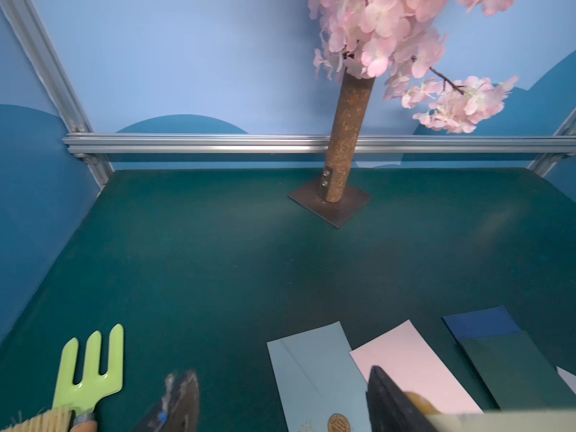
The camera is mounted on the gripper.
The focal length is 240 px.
<question>Estimate the left/right move needed to align the gripper with the green hand fork at (80, 396).</question>
<answer>left 0.233 metres</answer>
<question>Tell me the up/down offset of the green hand fork at (80, 396) relative to the end effector's line of sight in the wrist image.</question>
<answer>down 0.191 metres</answer>
<question>Would the green hand fork at (80, 396) remain out ahead of the end effector after it moves 0.06 metres forward?</question>
<answer>yes</answer>
